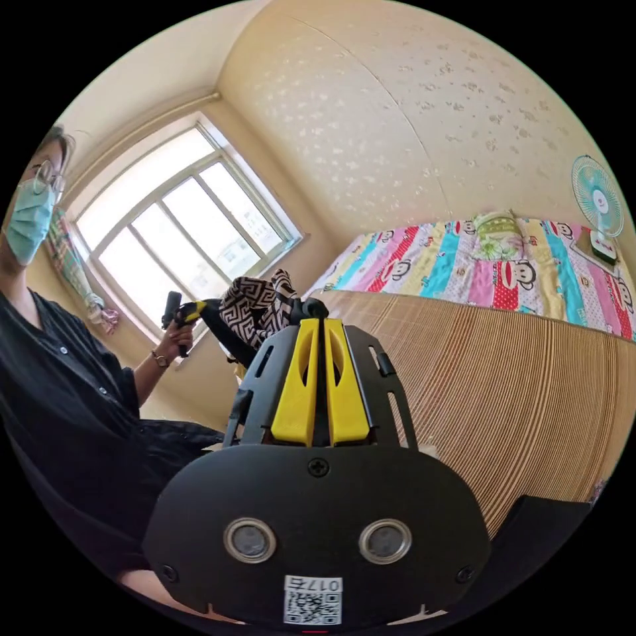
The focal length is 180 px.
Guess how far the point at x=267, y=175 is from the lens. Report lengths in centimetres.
about 137.8 centimetres
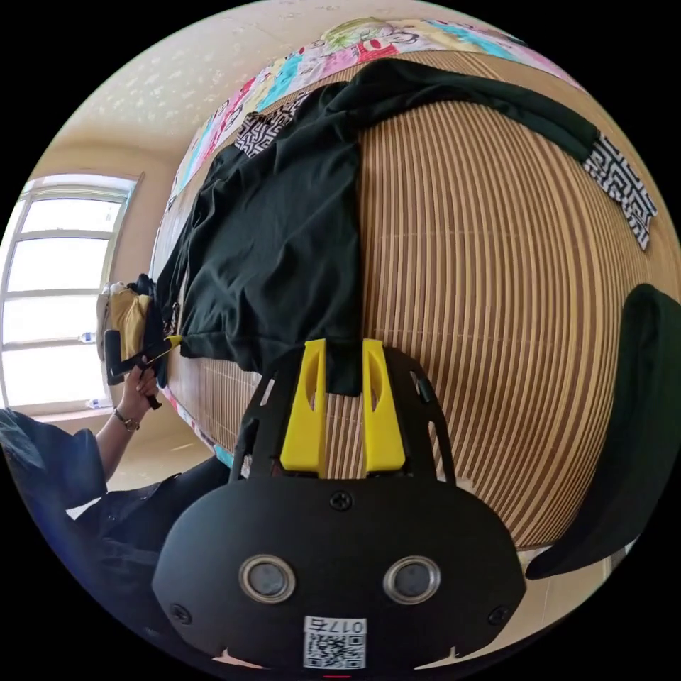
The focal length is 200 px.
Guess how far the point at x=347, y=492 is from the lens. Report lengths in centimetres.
about 4.5 centimetres
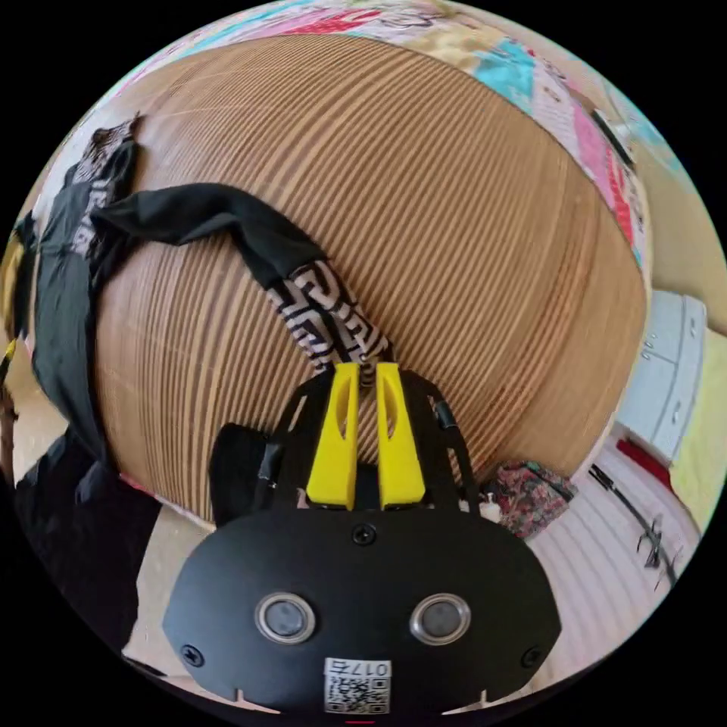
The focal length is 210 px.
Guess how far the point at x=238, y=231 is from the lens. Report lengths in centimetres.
about 14.0 centimetres
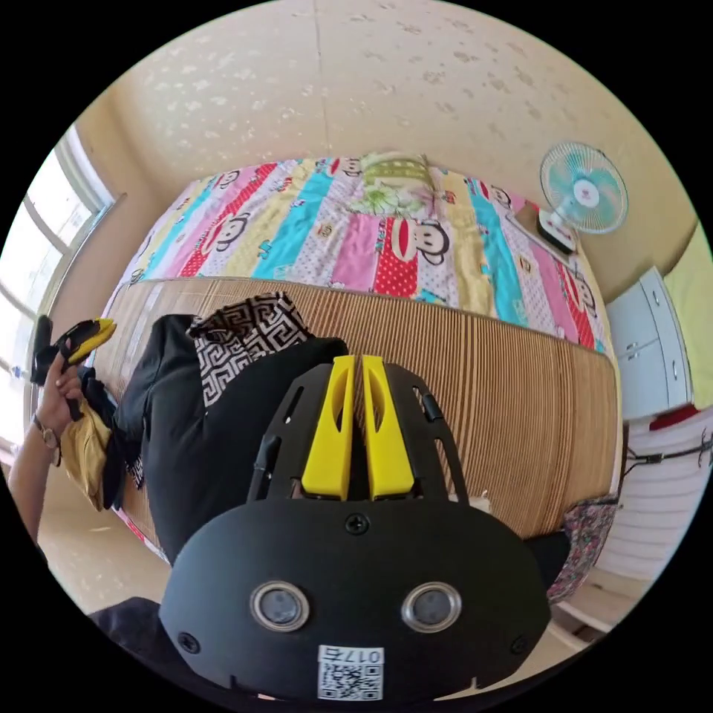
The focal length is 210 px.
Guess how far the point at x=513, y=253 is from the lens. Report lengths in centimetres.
about 50.3 centimetres
